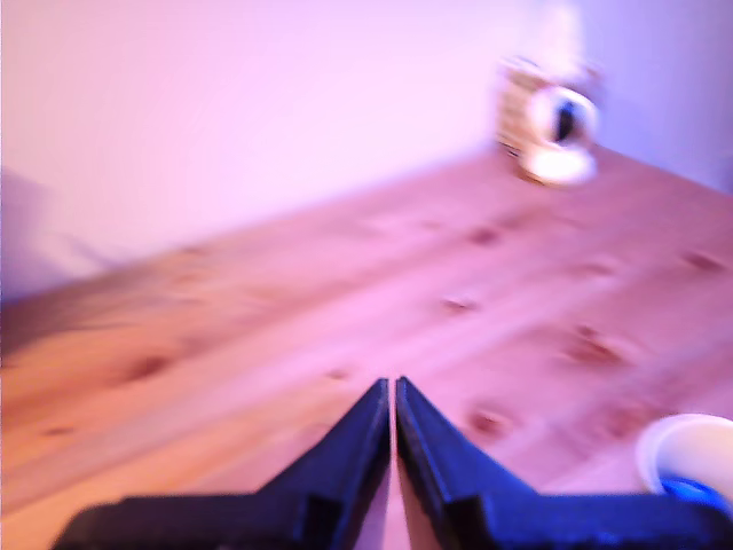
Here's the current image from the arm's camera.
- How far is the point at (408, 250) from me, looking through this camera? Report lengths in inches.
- 29.3 in
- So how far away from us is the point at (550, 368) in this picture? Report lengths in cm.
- 51.1 cm
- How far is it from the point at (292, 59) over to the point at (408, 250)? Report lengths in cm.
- 29.5 cm
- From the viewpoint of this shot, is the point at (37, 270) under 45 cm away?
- No
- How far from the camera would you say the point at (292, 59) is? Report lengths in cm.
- 65.4 cm
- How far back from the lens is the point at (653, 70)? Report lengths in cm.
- 84.2 cm
